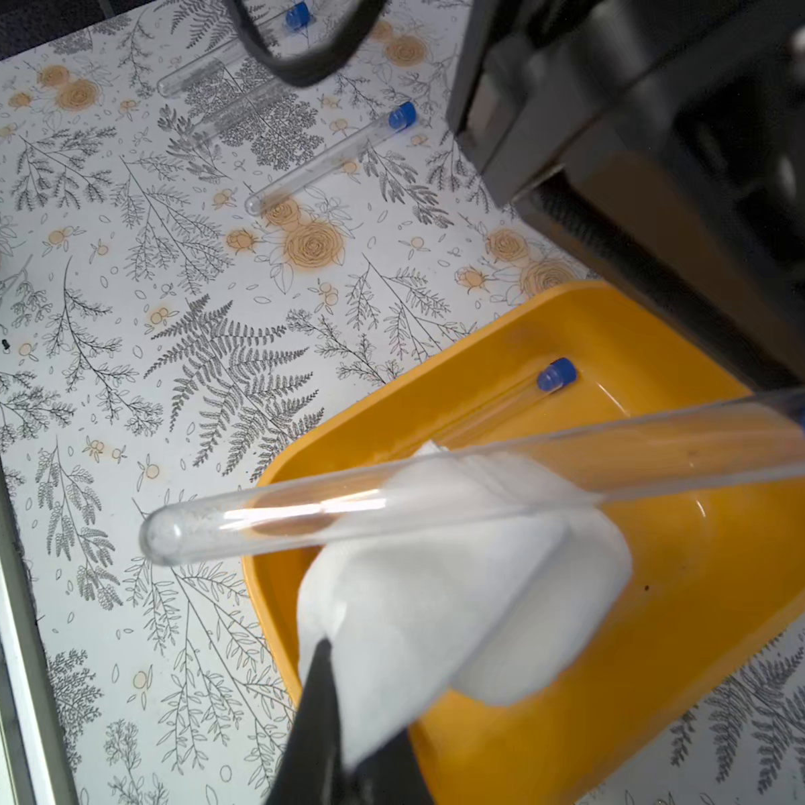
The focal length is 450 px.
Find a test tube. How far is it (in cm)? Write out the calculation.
Pixel: (399, 119)
Opposite edges: (246, 210), (415, 110)
Size in pixels = √((415 − 246)² + (210 − 110)²) = 196 px
True size ≈ 16.2 cm
Depth = focal length × true size / size in pixels = 450 × 16.2 / 196 = 37.2 cm
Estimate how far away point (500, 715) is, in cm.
22.2
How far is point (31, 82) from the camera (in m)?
0.426
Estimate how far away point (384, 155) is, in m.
0.368
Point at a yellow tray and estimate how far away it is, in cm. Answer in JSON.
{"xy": [734, 551], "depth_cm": 23.3}
